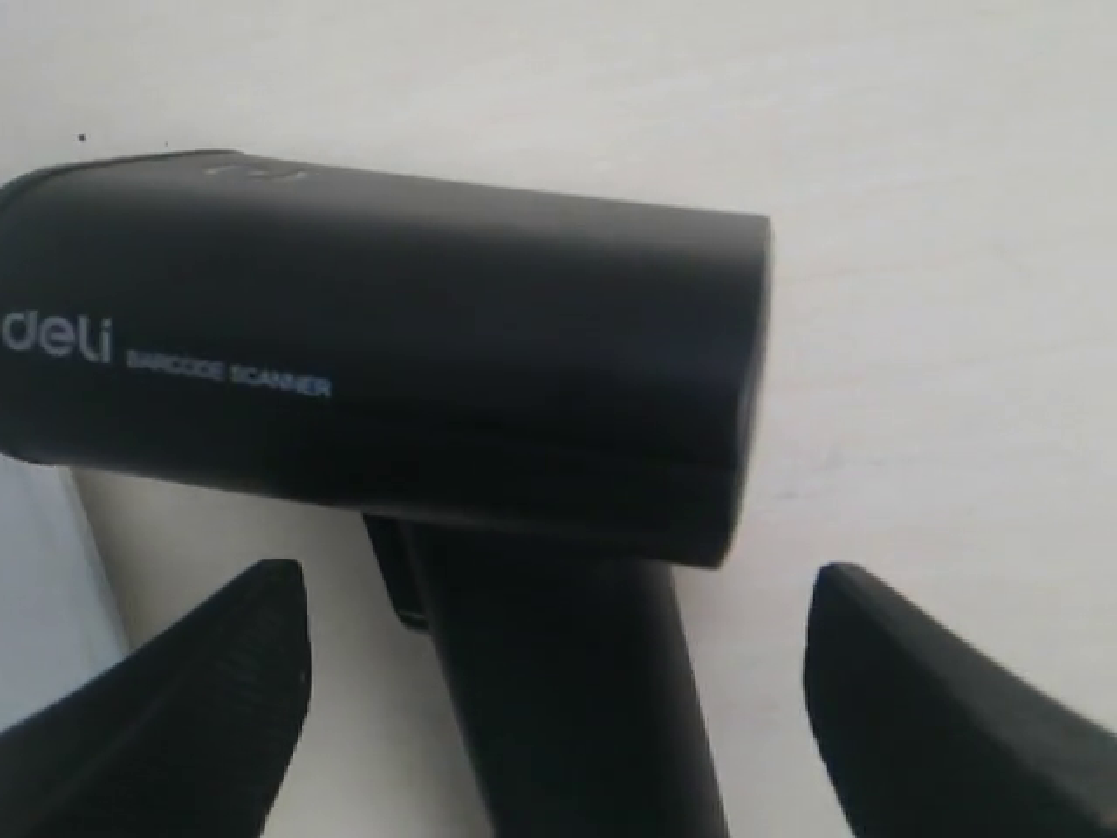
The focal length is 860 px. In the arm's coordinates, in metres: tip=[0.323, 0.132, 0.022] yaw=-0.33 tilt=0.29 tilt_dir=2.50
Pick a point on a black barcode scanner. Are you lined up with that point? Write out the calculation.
Black barcode scanner: pixel (402, 330)
Where the gripper would land: (570, 621)
Error right in the picture ≈ -0.016 m
Error up in the picture ≈ 0.045 m
Picture right, in the arm's axes = (cos(yaw), sin(yaw)) = (cos(-0.33), sin(-0.33)) = (0.946, -0.324)
Picture up, in the arm's axes = (-sin(yaw), cos(yaw)) = (0.324, 0.946)
Move = error right × picture right + error up × picture up = -0.016 × (0.946, -0.324) + 0.045 × (0.324, 0.946) = (-0.001, 0.048) m
Target = tip + move = (0.323, 0.132) + (-0.001, 0.048) = (0.322, 0.180) m
Length of the move = √((-0.001)² + 0.048²) = 0.048 m
Lined up (within 0.02 m)? 0.048 ≥ 0.02, so no
